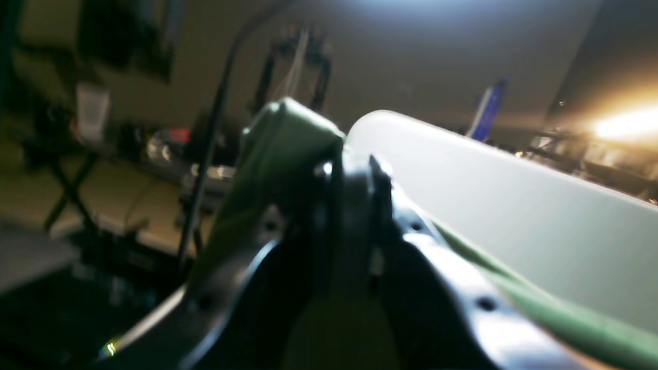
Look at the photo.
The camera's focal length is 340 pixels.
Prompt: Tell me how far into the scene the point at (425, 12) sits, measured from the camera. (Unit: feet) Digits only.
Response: 9.2

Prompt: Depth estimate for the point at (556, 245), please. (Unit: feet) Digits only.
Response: 1.9

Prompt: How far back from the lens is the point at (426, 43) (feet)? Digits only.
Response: 9.3

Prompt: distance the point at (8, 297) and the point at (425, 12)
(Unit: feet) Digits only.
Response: 10.1

